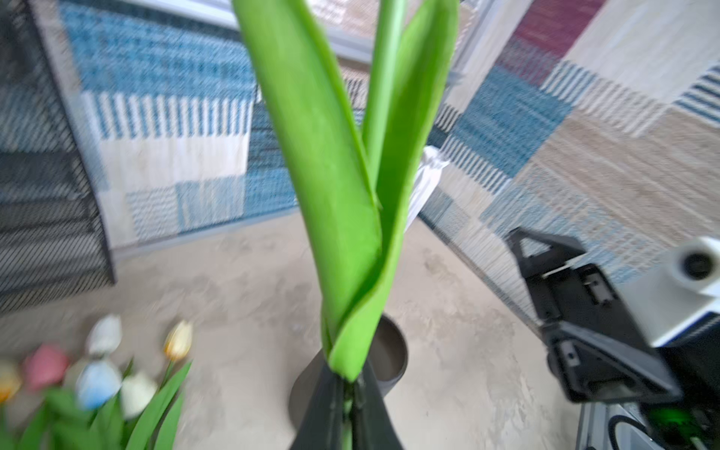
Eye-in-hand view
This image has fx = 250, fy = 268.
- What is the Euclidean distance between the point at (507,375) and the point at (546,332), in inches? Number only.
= 18.4
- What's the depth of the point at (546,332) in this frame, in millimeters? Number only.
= 190
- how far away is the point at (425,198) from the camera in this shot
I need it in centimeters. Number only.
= 65.1
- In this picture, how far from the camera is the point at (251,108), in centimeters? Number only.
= 45.3
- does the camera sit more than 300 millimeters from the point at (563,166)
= yes
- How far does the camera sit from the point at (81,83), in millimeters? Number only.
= 302
